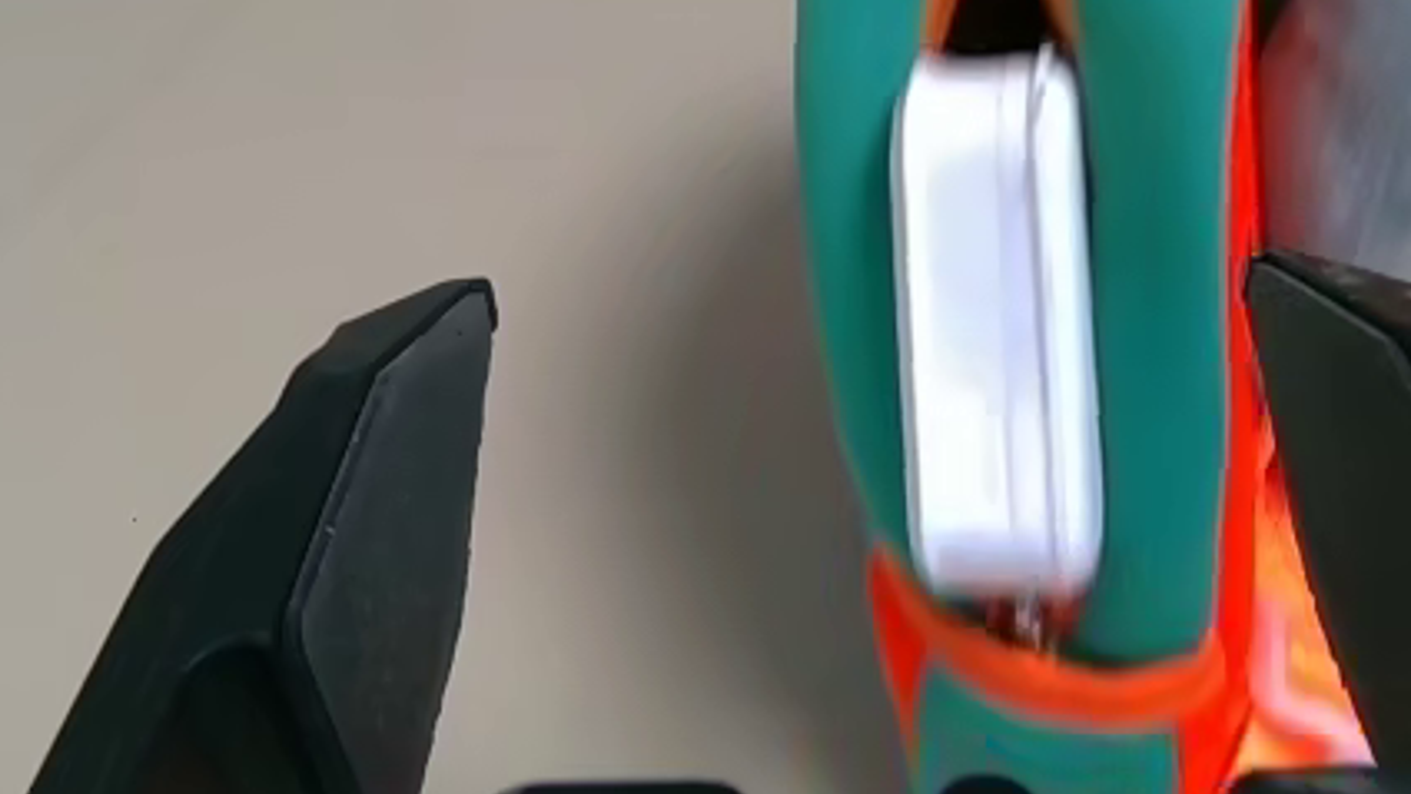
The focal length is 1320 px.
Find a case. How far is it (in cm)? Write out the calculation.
Position in the image: (1000, 323)
Edges: (980, 61), (1009, 595)
Size in the image = sqrt((1009 - 980)^2 + (595 - 61)^2) = 535 px
True size: about 8.7 cm
Distance from the camera = focal length * true size / size in the image = 1320 * 8.7 / 535 = 21.5 cm
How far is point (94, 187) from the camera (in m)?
0.439
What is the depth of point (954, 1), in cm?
21.8
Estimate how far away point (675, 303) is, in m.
0.432
